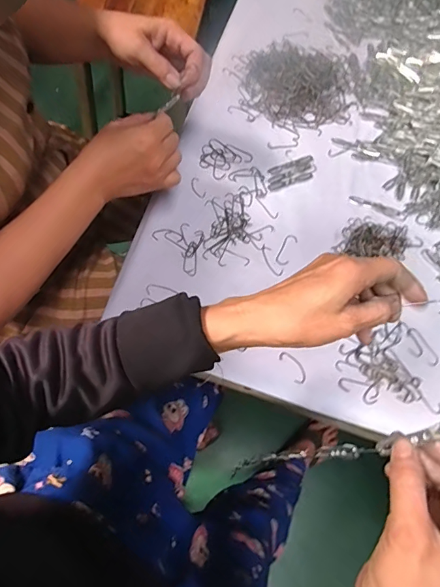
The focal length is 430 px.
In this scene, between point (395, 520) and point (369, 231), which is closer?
point (395, 520)

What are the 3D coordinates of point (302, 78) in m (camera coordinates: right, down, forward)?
(0.123, -0.322, 0.642)

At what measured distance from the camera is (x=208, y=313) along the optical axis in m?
0.309

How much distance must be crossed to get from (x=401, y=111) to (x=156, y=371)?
554 millimetres

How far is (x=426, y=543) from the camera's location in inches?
9.66

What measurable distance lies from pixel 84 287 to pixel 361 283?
1.229ft

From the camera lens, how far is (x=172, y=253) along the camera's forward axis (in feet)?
1.717

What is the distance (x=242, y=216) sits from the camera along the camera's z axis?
556mm

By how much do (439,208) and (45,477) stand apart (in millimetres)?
579

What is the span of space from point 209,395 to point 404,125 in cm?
50.3

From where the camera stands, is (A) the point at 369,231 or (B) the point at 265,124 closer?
(A) the point at 369,231

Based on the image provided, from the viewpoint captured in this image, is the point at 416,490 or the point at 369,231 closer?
the point at 416,490

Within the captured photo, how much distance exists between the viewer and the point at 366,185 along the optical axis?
1.960 ft

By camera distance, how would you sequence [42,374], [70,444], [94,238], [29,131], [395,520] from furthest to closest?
[94,238] → [70,444] → [29,131] → [42,374] → [395,520]

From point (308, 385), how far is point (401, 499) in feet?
0.734

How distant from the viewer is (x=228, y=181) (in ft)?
1.884

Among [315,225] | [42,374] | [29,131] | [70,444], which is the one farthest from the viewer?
[315,225]

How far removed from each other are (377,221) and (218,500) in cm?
56.8

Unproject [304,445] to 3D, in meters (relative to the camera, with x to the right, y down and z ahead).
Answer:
(0.223, 0.405, 1.165)

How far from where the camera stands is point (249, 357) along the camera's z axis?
1.584 feet

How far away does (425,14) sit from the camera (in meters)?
0.713

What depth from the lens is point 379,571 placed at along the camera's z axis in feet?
0.824

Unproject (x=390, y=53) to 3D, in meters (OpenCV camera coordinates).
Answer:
(0.267, -0.377, 0.681)
